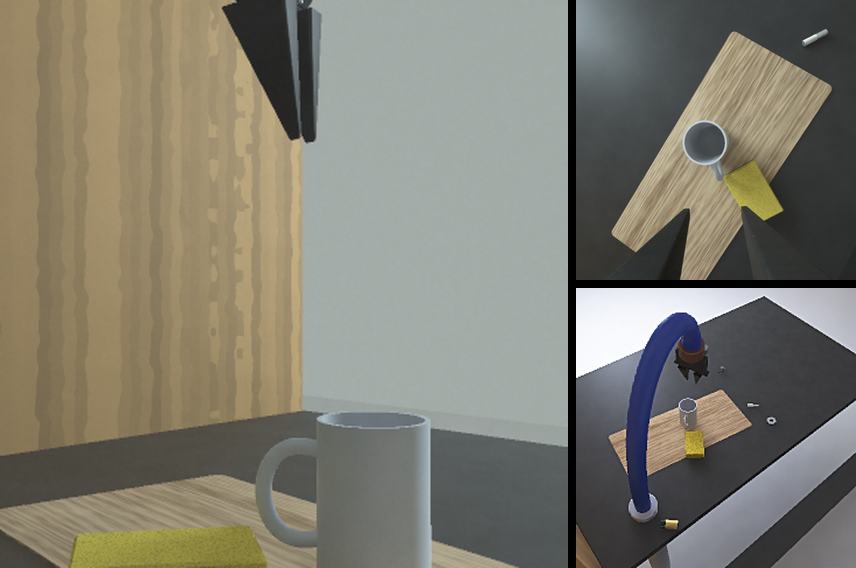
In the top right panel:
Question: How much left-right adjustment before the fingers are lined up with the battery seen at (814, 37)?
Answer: Best guess: 18 cm to the right.

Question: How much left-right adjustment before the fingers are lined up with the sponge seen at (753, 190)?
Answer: Best guess: 7 cm to the right.

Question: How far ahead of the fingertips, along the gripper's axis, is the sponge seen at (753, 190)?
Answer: 20 cm.

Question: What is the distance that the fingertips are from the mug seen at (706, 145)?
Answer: The gap is 26 cm.

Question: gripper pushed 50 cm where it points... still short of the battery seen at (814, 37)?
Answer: Nope.

